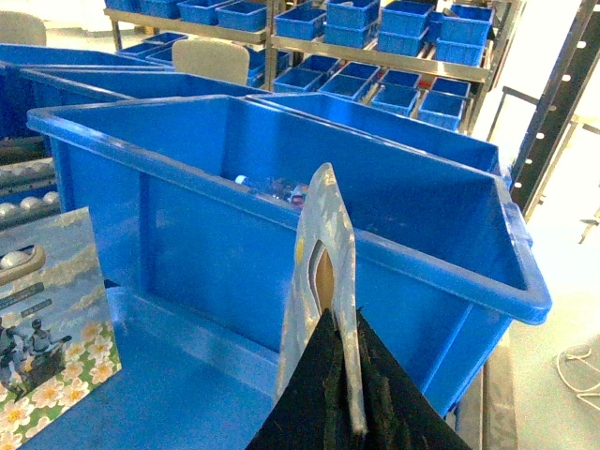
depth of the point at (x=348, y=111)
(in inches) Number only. 35.0
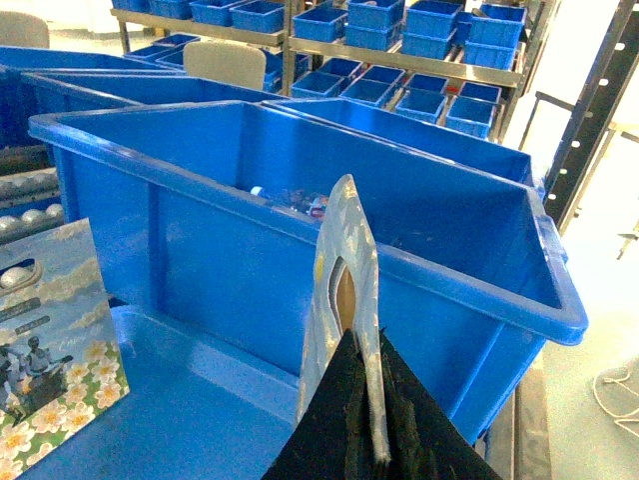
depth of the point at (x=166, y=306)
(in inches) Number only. 14.9
